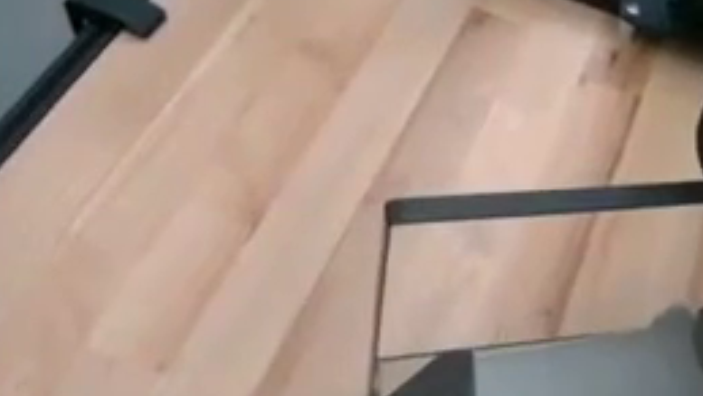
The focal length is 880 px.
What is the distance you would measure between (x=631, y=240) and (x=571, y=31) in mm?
180

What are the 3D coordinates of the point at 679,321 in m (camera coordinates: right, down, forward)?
(0.159, 0.060, 0.406)

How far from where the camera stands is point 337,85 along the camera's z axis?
0.59 metres

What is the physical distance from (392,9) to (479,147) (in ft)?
0.43

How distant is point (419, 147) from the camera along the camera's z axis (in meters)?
0.57

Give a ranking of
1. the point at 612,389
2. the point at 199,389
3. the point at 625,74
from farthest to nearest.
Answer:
the point at 625,74 > the point at 199,389 > the point at 612,389

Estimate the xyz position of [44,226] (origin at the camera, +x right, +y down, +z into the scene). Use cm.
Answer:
(-16.7, 1.7, 53.1)

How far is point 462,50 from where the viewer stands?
0.61 metres

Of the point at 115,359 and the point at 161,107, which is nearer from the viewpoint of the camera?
the point at 115,359

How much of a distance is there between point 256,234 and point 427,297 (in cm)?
10.6

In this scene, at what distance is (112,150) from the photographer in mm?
561

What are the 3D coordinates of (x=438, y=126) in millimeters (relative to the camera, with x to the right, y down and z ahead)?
(59, -47, 577)

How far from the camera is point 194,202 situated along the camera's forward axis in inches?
21.33

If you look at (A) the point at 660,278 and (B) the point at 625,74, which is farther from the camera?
(B) the point at 625,74

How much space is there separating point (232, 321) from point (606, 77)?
0.31 metres

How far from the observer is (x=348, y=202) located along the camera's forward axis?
543 mm

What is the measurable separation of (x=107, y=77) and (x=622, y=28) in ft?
1.17

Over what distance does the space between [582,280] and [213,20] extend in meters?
0.30

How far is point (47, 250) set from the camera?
52.2cm

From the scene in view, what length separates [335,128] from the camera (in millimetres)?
574

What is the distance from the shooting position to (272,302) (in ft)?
1.65

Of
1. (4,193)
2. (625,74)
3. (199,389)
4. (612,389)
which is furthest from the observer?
(625,74)
